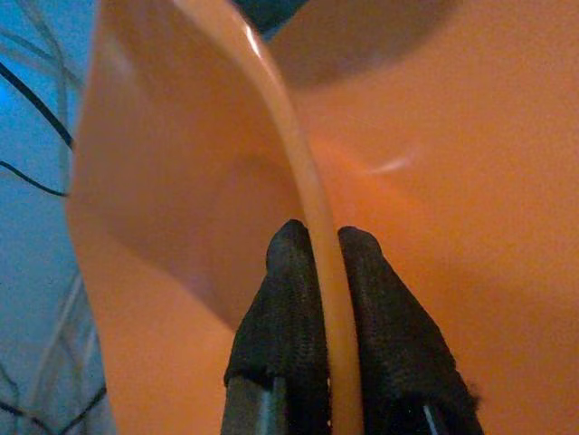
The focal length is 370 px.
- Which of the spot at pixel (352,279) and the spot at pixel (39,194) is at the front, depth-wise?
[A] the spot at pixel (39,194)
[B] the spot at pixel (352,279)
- [B] the spot at pixel (352,279)
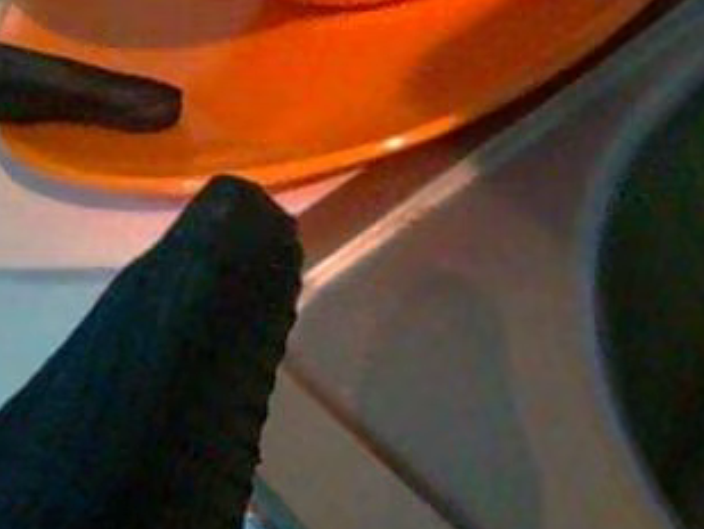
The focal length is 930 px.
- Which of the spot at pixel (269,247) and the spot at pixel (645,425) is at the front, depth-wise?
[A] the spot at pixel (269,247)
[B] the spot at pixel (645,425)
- [A] the spot at pixel (269,247)
